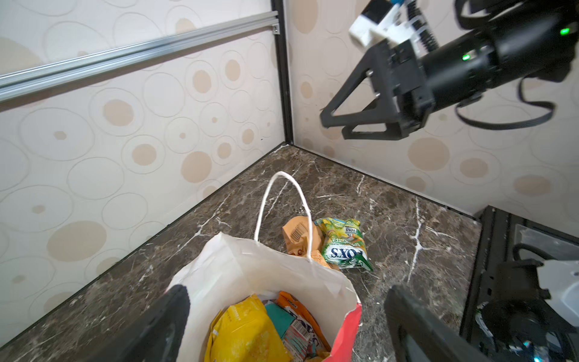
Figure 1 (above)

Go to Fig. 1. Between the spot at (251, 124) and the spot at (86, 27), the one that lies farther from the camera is the spot at (251, 124).
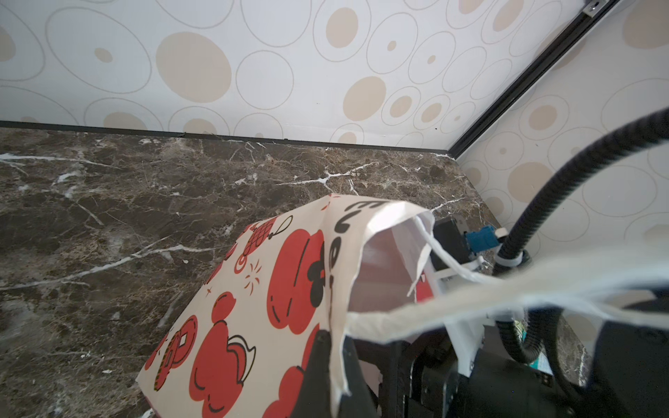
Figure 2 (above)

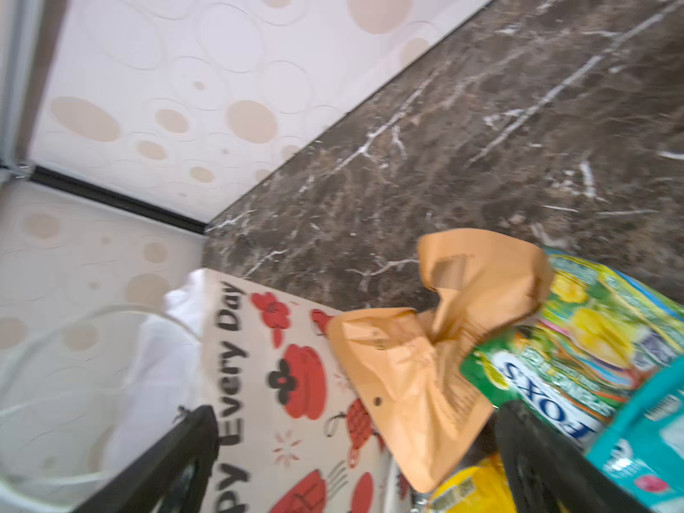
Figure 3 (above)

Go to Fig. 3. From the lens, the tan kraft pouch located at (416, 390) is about 10 in away.
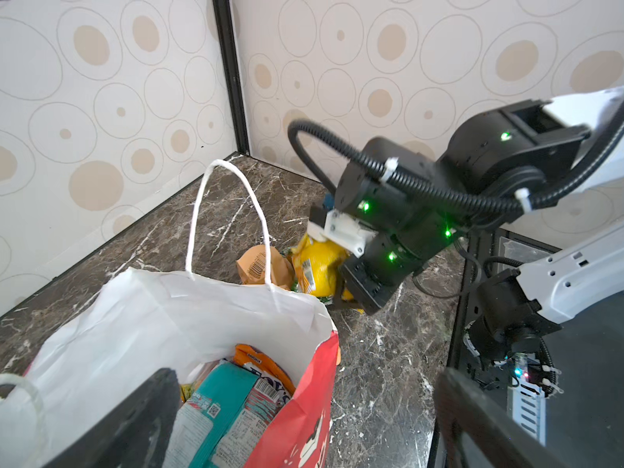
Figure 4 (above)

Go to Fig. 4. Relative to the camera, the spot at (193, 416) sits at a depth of 12 in.
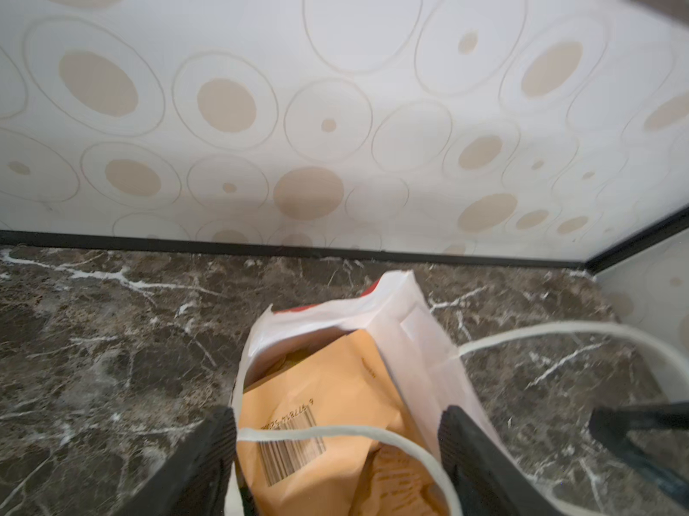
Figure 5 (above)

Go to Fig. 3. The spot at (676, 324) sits 8 in from the camera.
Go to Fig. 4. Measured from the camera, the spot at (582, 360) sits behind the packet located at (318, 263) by 4 in.
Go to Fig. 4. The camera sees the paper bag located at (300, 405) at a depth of 7 in.
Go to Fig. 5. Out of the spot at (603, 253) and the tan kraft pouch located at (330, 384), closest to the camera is the tan kraft pouch located at (330, 384).
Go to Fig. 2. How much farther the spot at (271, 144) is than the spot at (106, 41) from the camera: 7 in.
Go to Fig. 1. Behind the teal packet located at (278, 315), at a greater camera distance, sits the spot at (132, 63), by 4 in.
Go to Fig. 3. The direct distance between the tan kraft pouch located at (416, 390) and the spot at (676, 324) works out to 8 in.
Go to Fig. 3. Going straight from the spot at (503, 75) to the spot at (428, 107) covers 4 in.
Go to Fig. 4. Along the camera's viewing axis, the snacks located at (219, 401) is 13 in out.
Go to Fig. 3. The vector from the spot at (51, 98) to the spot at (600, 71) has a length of 34 in.
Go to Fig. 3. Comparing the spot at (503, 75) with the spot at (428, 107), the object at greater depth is the spot at (428, 107).
